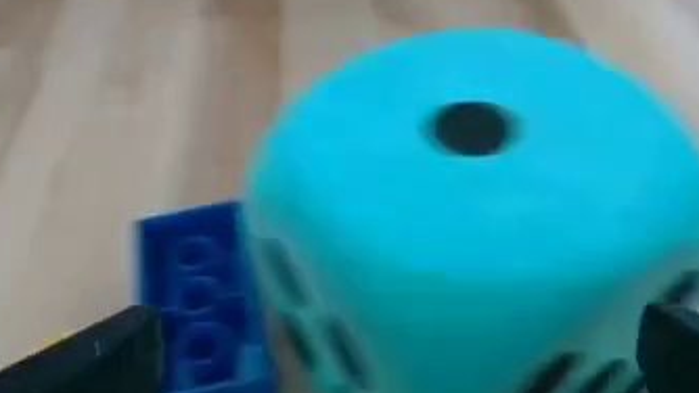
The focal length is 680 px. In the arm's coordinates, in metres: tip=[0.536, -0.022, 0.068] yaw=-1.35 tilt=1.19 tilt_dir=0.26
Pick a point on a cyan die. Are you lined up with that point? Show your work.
Cyan die: pixel (482, 205)
Going straight down, the gripper lands at: (413, 361)
Offset right in the picture ≈ 0.014 m
Offset up in the picture ≈ 0.020 m
Picture right, in the arm's axes = (cos(yaw), sin(yaw)) = (cos(-1.35), sin(-1.35)) = (0.219, -0.976)
Picture up, in the arm's axes = (-sin(yaw), cos(yaw)) = (0.976, 0.219)
Move = offset right × picture right + offset up × picture up = 0.014 × (0.219, -0.976) + 0.020 × (0.976, 0.219) = (0.023, -0.009) m
Target = tip + move = (0.536, -0.022) + (0.023, -0.009) = (0.559, -0.031) m
Length of the move = √(0.023² + (-0.009)²) = 0.025 m
Lined up (within 0.02 m)? 0.025 ≥ 0.02, so no
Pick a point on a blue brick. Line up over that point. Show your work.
Blue brick: pixel (222, 389)
Going straight down, the gripper lands at: (413, 361)
Offset right in the picture ≈ -0.046 m
Offset up in the picture ≈ 0.025 m (as if seen from straight overhead; perspective puts the point's pixel below the landing spot)
Picture right, in the arm's axes = (cos(yaw), sin(yaw)) = (cos(-1.35), sin(-1.35)) = (0.219, -0.976)
Picture up, in the arm's axes = (-sin(yaw), cos(yaw)) = (0.976, 0.219)
Move = offset right × picture right + offset up × picture up = -0.046 × (0.219, -0.976) + 0.025 × (0.976, 0.219) = (0.014, 0.050) m
Target = tip + move = (0.536, -0.022) + (0.014, 0.050) = (0.550, 0.028) m
Length of the move = √(0.014² + 0.050²) = 0.052 m
Lined up before moving (within 0.02 m)? 0.052 ≥ 0.02, so no
